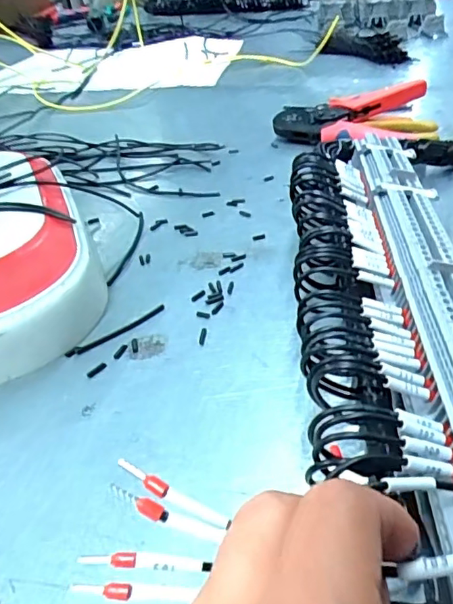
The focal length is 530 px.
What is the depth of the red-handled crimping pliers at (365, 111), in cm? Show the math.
Edges: (272, 125), (426, 92)
Actual span across the line of sight: about 16.8 cm
Span in the image = sqrt((426 - 272)^2 + (125 - 92)^2) = 157 px
Depth = focal length * actual span / span in the image = 530 * 16.8 / 157 = 56.7 cm
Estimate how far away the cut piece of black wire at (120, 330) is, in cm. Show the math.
Edges: (73, 354), (164, 308)
Actual span across the line of sight: about 6.5 cm
Span in the image = sqrt((164 - 73)^2 + (354 - 308)^2) = 102 px
Depth = focal length * actual span / span in the image = 530 * 6.5 / 102 = 33.8 cm
